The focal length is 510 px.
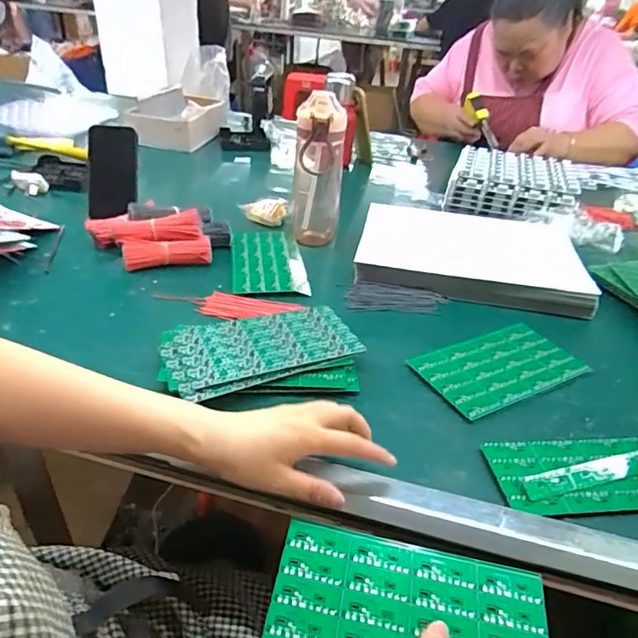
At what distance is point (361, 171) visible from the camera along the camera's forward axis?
1213mm

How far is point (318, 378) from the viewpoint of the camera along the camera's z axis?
0.53 meters

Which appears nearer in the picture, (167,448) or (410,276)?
(167,448)

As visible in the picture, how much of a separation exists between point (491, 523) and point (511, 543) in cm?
2.0

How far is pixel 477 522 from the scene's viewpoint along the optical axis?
0.40 meters

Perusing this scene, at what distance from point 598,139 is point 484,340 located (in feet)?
2.87

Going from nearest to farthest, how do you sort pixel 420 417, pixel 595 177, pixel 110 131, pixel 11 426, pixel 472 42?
pixel 11 426 → pixel 420 417 → pixel 110 131 → pixel 595 177 → pixel 472 42

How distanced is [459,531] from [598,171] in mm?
1065

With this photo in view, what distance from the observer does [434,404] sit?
1.722ft

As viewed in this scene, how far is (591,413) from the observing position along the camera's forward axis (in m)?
0.53

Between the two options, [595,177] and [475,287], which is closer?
[475,287]

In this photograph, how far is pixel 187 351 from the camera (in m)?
0.53

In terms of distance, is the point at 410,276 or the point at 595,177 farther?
the point at 595,177

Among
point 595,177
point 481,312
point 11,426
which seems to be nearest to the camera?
point 11,426

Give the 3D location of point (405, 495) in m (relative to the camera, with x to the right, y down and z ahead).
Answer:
(0.071, 0.145, 0.412)

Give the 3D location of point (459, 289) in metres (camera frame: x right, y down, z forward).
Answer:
(0.193, -0.040, 0.705)

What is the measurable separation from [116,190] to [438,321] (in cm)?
58.0

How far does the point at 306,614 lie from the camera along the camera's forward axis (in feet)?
1.12

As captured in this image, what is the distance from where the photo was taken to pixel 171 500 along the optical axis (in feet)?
3.59

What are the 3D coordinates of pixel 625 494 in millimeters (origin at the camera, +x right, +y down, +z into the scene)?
(264, 151, 436)

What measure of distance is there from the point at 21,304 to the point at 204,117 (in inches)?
28.03

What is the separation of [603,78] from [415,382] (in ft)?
3.84

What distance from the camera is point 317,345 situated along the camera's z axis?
21.98 inches
